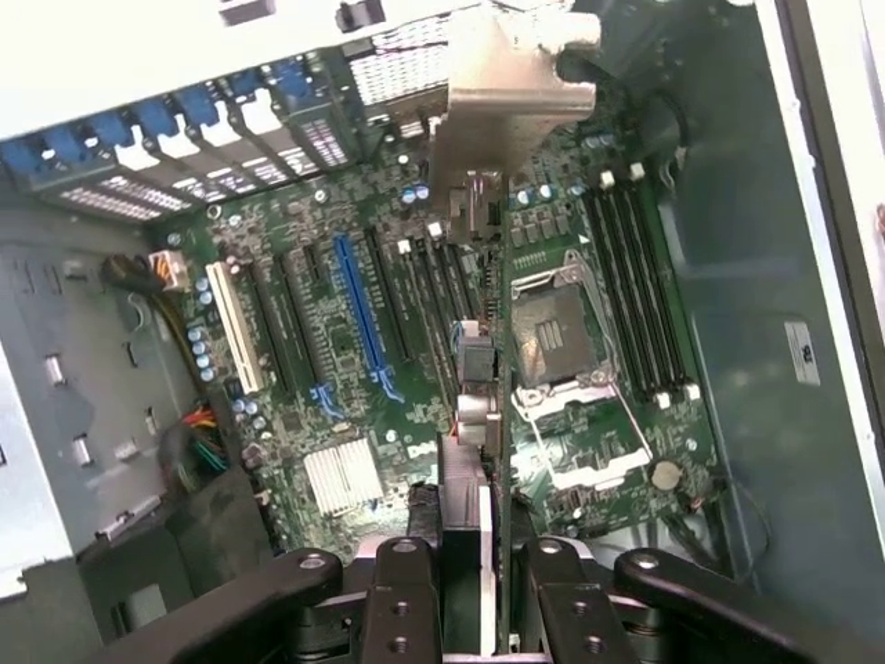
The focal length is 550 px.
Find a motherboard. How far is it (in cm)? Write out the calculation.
Position in the image: (327, 296)
Edges: (230, 404), (676, 291)
Apparent span = √((676 − 230)² + (404 − 291)²) = 460 px
Real span ≈ 30.5 cm
Depth = focal length × real span / apparent span = 550 × 30.5 / 460 = 36.5 cm
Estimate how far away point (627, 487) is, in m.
0.371
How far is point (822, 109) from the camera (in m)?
0.210
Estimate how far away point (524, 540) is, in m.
0.115
